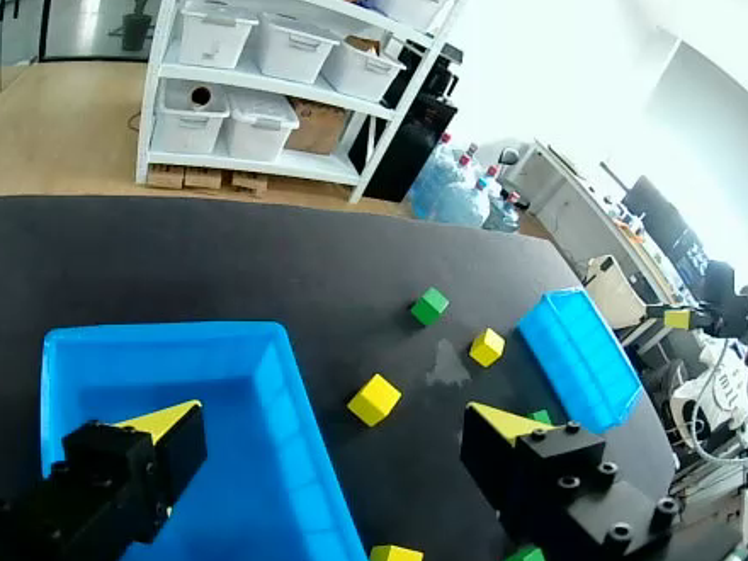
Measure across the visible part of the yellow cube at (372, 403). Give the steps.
Actual size ≈ 3.9 cm
Opposite edges: (360, 417), (390, 384)
Size in the image = √((390 − 360)² + (417 − 384)²) = 45 px
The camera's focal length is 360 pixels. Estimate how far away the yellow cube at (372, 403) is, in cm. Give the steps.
Distance from the camera = focal length × actual size ÷ size in the image = 360 × 3.9 ÷ 45 = 31.2 cm
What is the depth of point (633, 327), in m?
1.615
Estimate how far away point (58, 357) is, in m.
0.180
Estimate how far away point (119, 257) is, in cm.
31.0
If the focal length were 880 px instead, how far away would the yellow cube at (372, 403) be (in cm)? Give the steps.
Distance from the camera = focal length × actual size ÷ size in the image = 880 × 3.9 ÷ 45 = 76.3 cm
